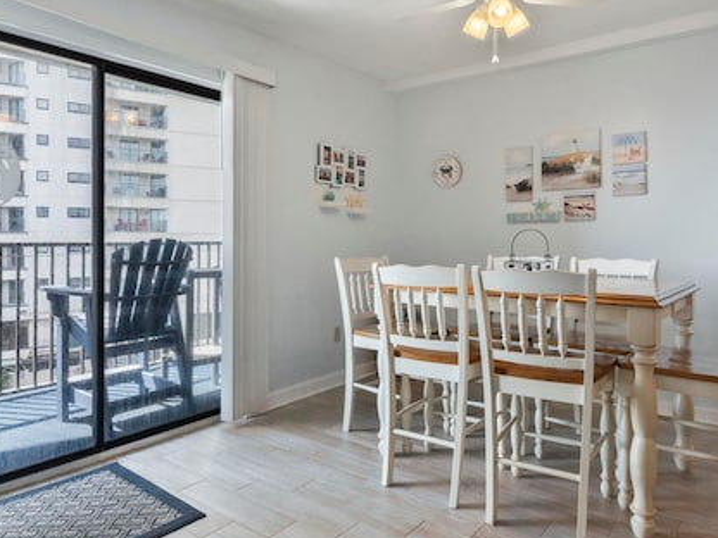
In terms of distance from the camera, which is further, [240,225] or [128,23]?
[240,225]

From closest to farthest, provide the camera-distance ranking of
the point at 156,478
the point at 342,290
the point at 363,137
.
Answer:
the point at 156,478, the point at 342,290, the point at 363,137

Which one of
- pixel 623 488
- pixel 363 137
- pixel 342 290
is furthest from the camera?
pixel 363 137

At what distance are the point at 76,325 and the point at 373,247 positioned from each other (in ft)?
7.62

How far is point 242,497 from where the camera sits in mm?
2343

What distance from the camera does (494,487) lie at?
209 centimetres

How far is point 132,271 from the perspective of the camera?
2.95 metres

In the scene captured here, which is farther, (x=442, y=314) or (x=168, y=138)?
(x=168, y=138)

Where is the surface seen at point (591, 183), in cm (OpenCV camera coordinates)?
(163, -60, 350)

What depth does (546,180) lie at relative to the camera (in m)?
3.69

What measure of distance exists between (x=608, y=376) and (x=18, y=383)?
281 cm

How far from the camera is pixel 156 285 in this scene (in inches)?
121

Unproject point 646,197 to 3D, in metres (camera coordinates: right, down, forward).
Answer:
(1.91, -0.48, 3.31)

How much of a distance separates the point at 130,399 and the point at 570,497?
2.37 m

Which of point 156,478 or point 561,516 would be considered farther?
point 156,478

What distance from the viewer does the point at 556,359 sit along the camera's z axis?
1962 millimetres

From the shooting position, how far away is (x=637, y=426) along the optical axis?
6.50ft

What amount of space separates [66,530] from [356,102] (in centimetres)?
335

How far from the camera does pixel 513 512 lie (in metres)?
2.17

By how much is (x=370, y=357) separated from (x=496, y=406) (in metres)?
2.21

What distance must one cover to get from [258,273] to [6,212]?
1380mm

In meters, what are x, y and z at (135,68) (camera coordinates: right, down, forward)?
(-1.25, -1.13, 2.85)

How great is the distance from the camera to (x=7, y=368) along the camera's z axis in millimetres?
2618
